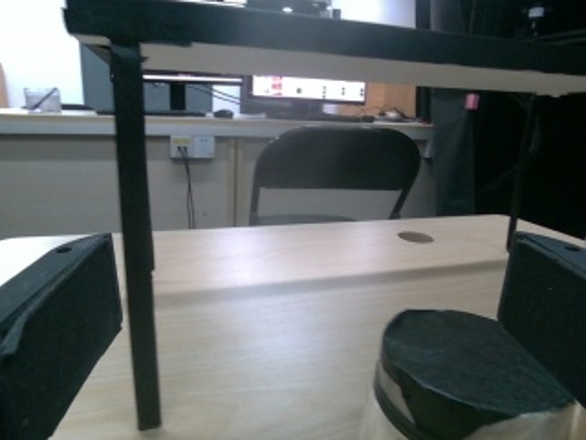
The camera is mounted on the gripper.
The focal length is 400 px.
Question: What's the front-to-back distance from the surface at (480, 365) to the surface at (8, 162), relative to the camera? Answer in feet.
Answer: 4

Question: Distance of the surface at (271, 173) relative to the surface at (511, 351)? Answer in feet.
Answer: 3

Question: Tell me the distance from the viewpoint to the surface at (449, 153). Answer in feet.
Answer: 5

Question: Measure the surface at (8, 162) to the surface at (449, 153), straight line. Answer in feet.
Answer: 5

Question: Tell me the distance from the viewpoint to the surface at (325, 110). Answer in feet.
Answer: 6

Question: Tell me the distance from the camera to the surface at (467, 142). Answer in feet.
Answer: 5

